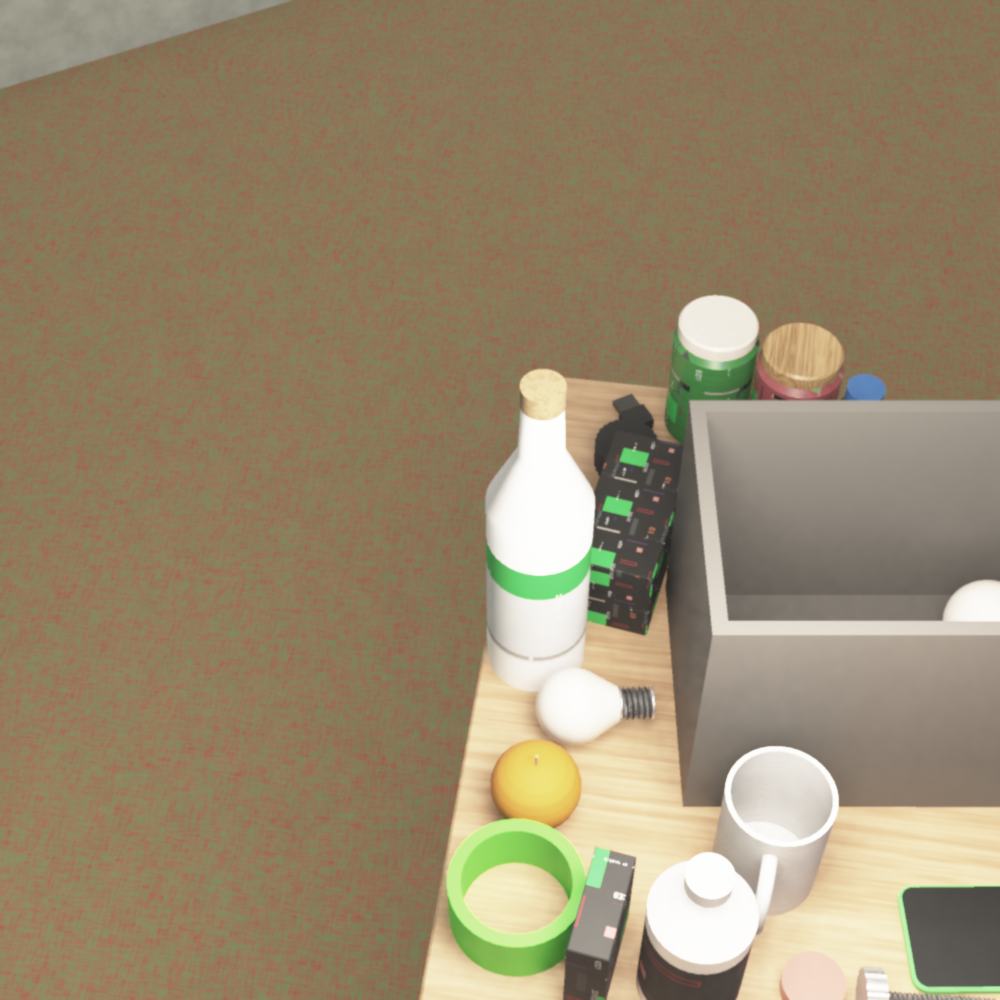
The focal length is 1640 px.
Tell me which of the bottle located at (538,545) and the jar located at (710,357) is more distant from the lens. jar
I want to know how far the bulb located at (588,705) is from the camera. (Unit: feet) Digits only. 3.9
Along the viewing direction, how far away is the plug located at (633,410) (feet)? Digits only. 4.7
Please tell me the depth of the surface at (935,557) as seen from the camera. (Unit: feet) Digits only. 4.2
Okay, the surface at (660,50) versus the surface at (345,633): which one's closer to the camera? surface at (345,633)
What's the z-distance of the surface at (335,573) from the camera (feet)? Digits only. 8.2
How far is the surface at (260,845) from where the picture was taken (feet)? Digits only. 7.2
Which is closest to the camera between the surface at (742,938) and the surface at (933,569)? surface at (742,938)
